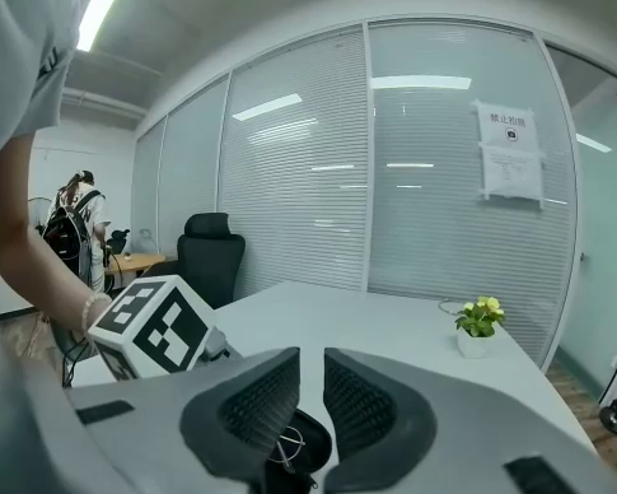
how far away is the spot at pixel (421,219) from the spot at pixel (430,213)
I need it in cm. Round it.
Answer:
5 cm.
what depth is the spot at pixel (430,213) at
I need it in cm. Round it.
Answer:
77 cm.
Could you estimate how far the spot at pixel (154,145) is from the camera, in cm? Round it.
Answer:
175 cm.
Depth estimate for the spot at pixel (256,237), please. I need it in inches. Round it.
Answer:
46 in.
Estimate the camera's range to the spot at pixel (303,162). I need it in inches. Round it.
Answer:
39 in.
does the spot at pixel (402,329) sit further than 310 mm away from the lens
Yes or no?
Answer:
Yes.
